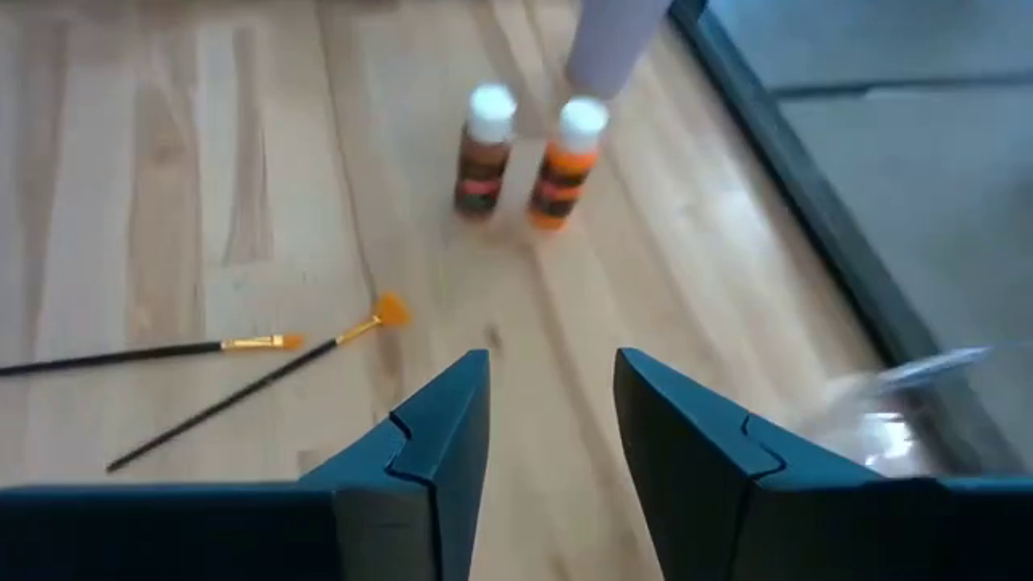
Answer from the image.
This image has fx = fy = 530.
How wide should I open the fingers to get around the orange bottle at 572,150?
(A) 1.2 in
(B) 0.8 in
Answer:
A
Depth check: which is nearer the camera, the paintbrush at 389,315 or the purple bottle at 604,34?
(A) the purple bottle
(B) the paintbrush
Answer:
B
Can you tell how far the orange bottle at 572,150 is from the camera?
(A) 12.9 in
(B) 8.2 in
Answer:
A
